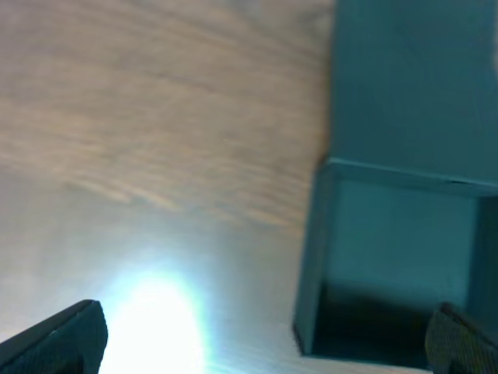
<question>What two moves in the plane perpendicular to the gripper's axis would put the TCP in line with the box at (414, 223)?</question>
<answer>Move the gripper 0.17 m right and 0.14 m down.</answer>
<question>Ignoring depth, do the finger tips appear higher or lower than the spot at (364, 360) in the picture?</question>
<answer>In the picture, the finger tips appear higher than the spot at (364, 360).</answer>
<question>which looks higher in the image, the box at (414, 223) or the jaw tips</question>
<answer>The box at (414, 223) is higher in the image.</answer>
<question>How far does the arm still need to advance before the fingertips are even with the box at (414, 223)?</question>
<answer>Looks like 0.28 m.</answer>
